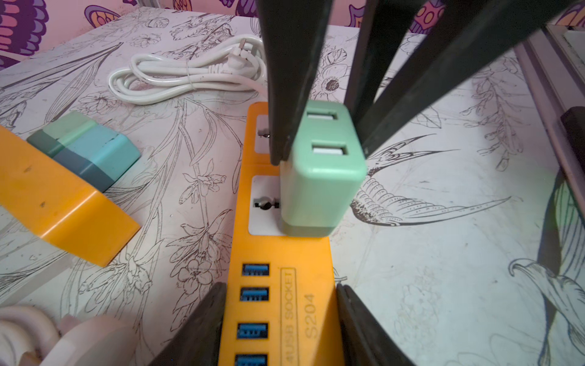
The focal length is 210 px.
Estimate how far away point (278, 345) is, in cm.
7.3
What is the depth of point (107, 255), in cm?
13.0
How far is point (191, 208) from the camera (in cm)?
15.6
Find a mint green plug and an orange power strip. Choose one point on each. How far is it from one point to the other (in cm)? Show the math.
Mint green plug: pixel (324, 170), depth ~ 6.7 cm
Orange power strip: pixel (281, 319), depth ~ 7.7 cm
Offset across the image ~ 5.3 cm
Depth offset = 7.7 - 6.7 = 1.0 cm
Straight-line distance = sqrt(offset across the image**2 + depth offset**2) = sqrt(5.3**2 + 1.0**2) = 5.4 cm
